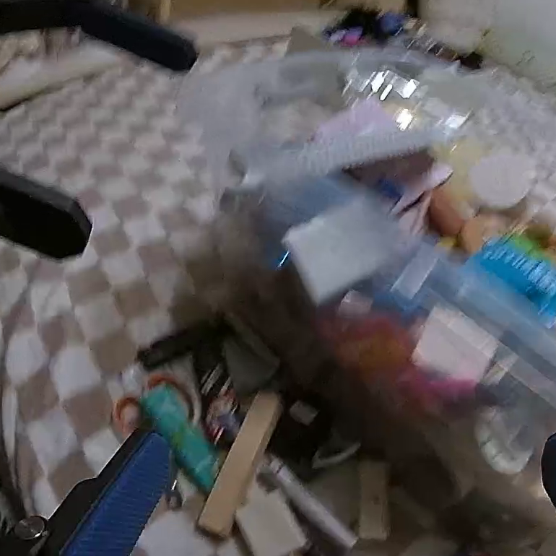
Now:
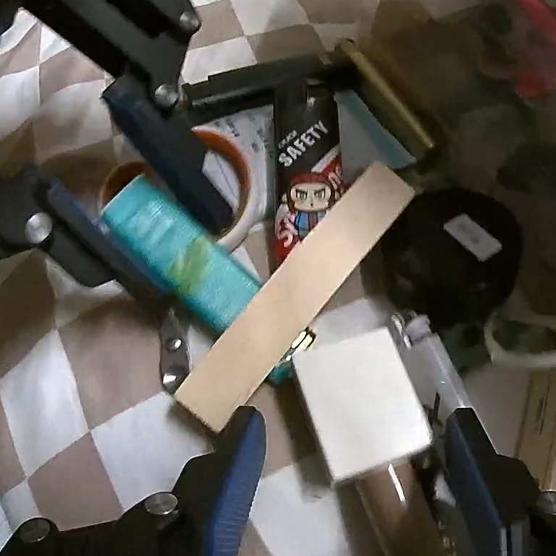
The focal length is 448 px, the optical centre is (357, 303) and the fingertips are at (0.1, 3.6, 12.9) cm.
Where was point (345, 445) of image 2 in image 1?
[264, 551]
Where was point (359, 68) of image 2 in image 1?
[232, 325]
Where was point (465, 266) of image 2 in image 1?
[301, 429]
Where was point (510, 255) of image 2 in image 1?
[325, 416]
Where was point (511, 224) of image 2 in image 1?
[323, 400]
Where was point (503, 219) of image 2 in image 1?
[318, 399]
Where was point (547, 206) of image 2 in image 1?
[340, 387]
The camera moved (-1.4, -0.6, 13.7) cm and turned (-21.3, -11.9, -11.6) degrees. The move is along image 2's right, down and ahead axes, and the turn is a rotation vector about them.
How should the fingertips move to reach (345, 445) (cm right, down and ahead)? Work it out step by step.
Match in image 1: (264, 551)
Lens distortion: too large to triangulate
Depth by eye ≈ 12.5 cm
Right of the camera = (x - centre x) · depth / focal length = (345 - 357) · 12.5 / 448 = -0.3 cm
Down from the camera = (y - centre y) · depth / focal length = (445 - 303) · 12.5 / 448 = 4.0 cm
Offset = (right, down, depth) - fingertips = (-0.3, 4.0, 12.5) - (0.1, 3.6, 12.9) = (-0.4, 0.4, -0.4) cm
Between the fingers? yes
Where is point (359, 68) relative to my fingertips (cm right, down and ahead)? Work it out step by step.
Match in image 1: (232, 325)
Lens distortion: too large to triangulate
Depth by eye ≈ 18.5 cm
Right of the camera ≈ 0.1 cm
Down from the camera ≈ -10.8 cm
Offset = (right, down, depth) - fingertips = (0.1, -10.8, 18.5) - (0.1, 3.6, 12.9) = (0.0, -14.4, 5.6) cm
Between the fingers? no
